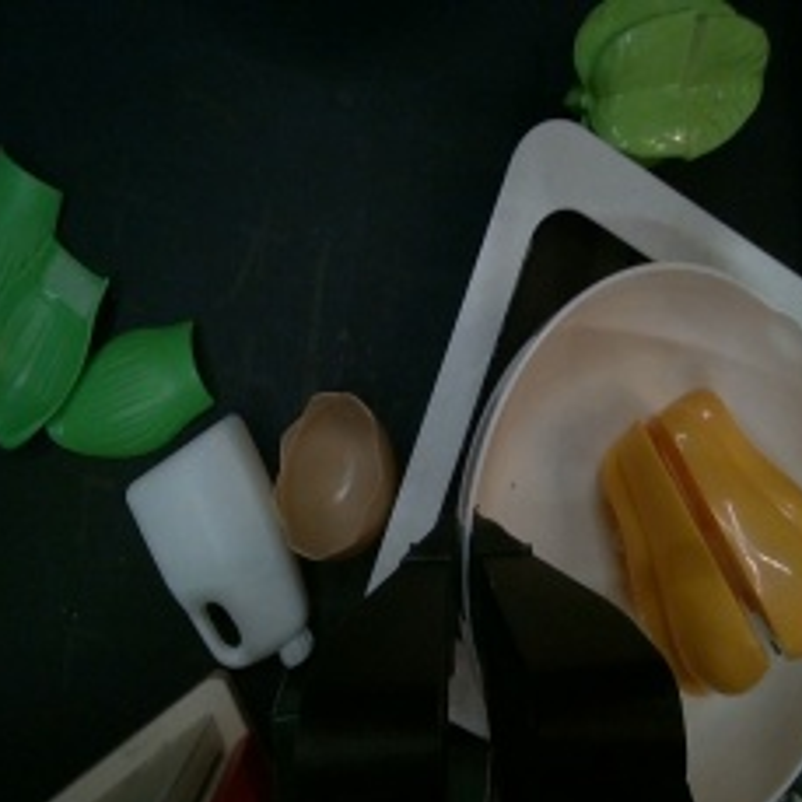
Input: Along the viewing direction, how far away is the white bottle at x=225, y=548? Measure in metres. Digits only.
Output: 0.168
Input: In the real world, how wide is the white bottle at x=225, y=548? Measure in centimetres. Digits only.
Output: 3.5
